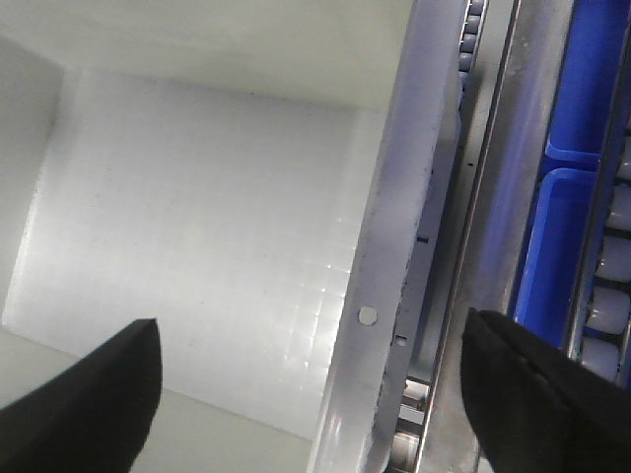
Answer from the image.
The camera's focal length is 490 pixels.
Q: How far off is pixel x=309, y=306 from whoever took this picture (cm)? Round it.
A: 37 centimetres
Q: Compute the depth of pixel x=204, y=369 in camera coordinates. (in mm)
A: 384 millimetres
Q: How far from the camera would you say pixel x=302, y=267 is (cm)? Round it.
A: 37 centimetres
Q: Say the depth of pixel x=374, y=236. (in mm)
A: 155 millimetres
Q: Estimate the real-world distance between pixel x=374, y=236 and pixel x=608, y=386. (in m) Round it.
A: 0.09 metres
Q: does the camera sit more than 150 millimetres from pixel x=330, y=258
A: yes
